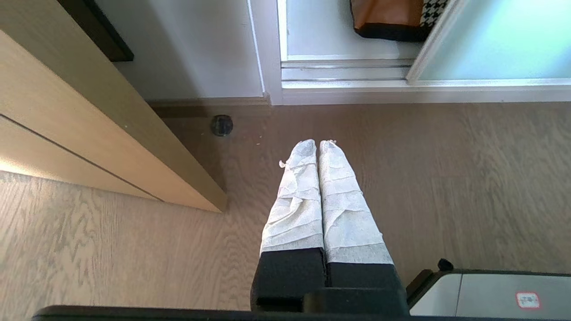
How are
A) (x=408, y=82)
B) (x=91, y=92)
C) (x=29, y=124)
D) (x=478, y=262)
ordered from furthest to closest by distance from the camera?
(x=408, y=82)
(x=478, y=262)
(x=29, y=124)
(x=91, y=92)

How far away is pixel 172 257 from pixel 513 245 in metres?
0.82

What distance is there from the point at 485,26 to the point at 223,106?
2.054 feet

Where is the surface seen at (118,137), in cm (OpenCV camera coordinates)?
(-18.2, -3.0, 31.3)

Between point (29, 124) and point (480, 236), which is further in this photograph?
point (480, 236)

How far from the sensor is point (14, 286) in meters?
0.68

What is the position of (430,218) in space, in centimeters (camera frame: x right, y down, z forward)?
(36.0, 13.3, 72.2)

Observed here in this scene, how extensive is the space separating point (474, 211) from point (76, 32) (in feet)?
2.76

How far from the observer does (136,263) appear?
69.2 centimetres

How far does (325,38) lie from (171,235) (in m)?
0.67

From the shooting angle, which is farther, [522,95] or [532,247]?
[522,95]

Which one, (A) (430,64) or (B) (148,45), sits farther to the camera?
(A) (430,64)

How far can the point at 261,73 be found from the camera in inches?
27.05

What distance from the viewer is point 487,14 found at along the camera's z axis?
1.833 ft

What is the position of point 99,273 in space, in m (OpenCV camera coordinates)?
(-0.446, 0.259, 0.685)

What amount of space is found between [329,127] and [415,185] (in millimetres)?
273

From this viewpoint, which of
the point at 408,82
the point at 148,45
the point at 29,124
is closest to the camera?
the point at 29,124

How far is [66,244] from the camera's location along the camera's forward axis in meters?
0.71

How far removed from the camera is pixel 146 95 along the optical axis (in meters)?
0.74

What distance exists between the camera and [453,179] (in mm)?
756

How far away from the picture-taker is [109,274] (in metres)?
0.68

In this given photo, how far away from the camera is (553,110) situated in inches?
32.25

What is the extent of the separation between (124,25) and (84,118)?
34.2cm
